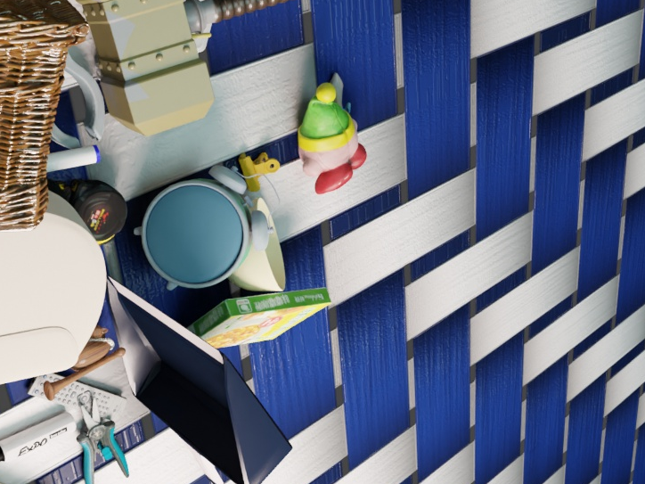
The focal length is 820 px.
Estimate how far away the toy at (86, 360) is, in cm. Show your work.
Edges: (45, 396), (122, 347)
Physical size ~ 10.3 cm
Size in pixels = sqrt((122 - 45)**2 + (396 - 347)**2) = 91 px
Distance = focal length * physical size / size in pixels = 820 * 10.3 / 91 = 92.8 cm
